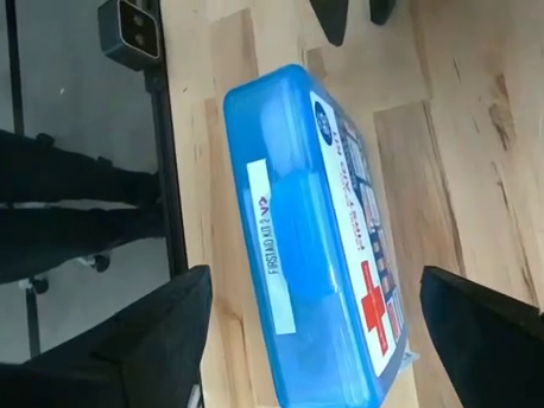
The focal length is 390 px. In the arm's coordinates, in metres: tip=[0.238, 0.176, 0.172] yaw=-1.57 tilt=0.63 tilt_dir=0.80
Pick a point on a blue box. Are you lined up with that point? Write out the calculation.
Blue box: at (327, 289)
Spot straight below the gripper: (419, 256)
Gap right in the image ~ -0.016 m
Gap up in the image ~ -0.008 m
Image right, in the arm's axes = (cos(yaw), sin(yaw)) = (cos(-1.57), sin(-1.57)) = (0.001, -1.000)
Image up, in the arm's axes = (-sin(yaw), cos(yaw)) = (1.000, 0.001)
Move = gap right * image right + gap up * image up = -0.016 * (0.001, -1.000) + (-0.008) * (1.000, 0.001) = (-0.008, 0.016) m
Target = tip + move = (0.238, 0.176) + (-0.008, 0.016) = (0.230, 0.192) m
Length of the move = sqrt((-0.008)**2 + 0.016**2) = 0.018 m
Lined up (within 0.02 m)? 0.018 < 0.02, so yes
